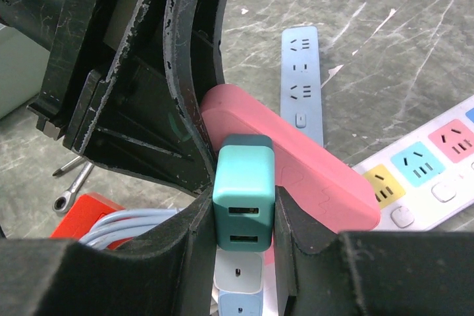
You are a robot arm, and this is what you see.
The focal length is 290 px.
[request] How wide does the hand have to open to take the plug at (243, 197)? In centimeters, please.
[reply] About 2.5 centimetres.
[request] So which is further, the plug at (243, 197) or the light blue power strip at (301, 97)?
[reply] The light blue power strip sits farther back.
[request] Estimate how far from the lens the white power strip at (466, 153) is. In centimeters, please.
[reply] I'd say 24.9 centimetres.
